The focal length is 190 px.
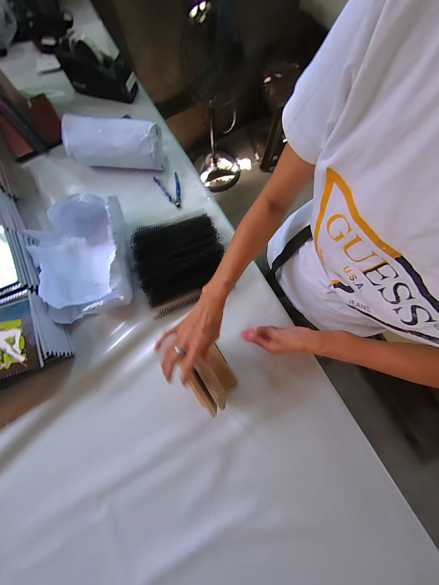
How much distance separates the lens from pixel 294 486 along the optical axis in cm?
70.4

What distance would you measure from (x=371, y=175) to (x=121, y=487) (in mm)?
694

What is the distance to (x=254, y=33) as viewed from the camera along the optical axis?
97.9 centimetres

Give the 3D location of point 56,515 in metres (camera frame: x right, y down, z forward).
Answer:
(-0.348, 0.475, 0.415)

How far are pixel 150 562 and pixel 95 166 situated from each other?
3.173 feet

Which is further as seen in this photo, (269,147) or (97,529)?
(269,147)

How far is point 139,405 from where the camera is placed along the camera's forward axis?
0.461m

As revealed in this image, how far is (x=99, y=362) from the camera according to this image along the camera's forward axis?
0.483m

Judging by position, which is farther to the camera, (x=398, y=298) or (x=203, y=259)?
(x=203, y=259)

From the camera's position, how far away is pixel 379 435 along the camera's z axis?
1.156 meters

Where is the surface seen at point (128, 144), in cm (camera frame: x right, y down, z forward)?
(-23.6, -38.7, 50.8)

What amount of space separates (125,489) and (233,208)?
1599 millimetres

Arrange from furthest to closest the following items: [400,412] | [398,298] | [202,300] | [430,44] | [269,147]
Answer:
[269,147] > [400,412] > [202,300] > [398,298] > [430,44]

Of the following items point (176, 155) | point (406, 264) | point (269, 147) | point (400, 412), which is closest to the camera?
point (406, 264)

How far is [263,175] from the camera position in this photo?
165.3 cm

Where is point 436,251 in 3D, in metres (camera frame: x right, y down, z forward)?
(0.182, -0.034, 0.163)

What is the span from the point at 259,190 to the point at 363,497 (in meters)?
1.853

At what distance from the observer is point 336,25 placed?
0.167m

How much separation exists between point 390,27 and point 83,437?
72.7 cm

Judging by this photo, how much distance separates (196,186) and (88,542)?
89.3 centimetres

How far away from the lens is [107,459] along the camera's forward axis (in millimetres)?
436

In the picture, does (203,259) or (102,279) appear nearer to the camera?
(203,259)

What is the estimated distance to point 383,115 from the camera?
0.157m
